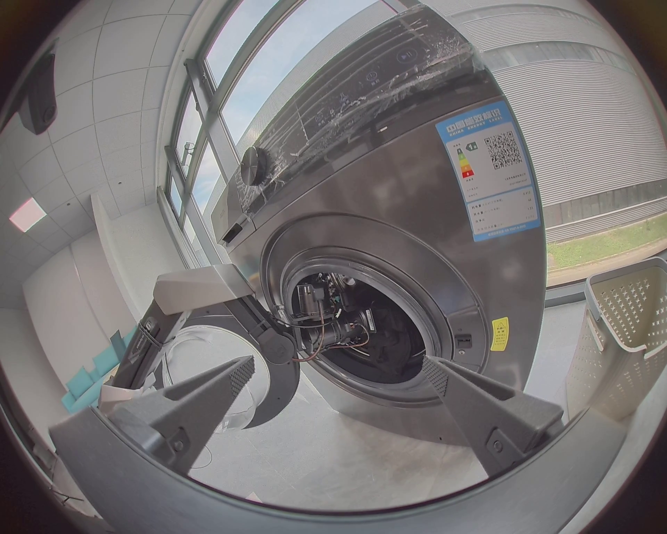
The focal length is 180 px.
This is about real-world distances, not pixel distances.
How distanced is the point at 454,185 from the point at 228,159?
1.58 metres

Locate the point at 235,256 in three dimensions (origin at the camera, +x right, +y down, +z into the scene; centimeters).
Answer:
(-24.7, -2.4, 42.0)

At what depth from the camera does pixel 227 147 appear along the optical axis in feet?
3.78

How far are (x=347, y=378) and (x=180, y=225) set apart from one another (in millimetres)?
4015

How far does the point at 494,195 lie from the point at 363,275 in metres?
0.17

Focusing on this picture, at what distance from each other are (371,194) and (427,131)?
8.0cm

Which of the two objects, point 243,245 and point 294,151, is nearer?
point 294,151

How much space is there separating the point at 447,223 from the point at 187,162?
2.77m

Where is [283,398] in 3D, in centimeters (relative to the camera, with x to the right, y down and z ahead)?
(-14.5, 37.8, 43.1)

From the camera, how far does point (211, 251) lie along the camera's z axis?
84.96 inches

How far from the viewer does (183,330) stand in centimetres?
33.6

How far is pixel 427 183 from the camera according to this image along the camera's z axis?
0.14 meters

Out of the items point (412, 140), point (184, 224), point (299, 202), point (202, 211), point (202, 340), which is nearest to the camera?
point (412, 140)

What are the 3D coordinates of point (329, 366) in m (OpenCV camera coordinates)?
(-0.012, 0.259, 0.430)

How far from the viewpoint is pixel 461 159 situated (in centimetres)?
11.6

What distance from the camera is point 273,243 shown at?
1.013ft

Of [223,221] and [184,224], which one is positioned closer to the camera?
[223,221]

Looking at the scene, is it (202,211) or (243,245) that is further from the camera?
(202,211)

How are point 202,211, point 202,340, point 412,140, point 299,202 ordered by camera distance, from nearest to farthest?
point 412,140
point 299,202
point 202,340
point 202,211

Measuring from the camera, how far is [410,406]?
319mm

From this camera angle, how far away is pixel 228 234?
0.38 m

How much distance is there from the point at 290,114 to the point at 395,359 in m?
0.47

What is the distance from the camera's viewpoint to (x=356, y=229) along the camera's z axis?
0.21 meters
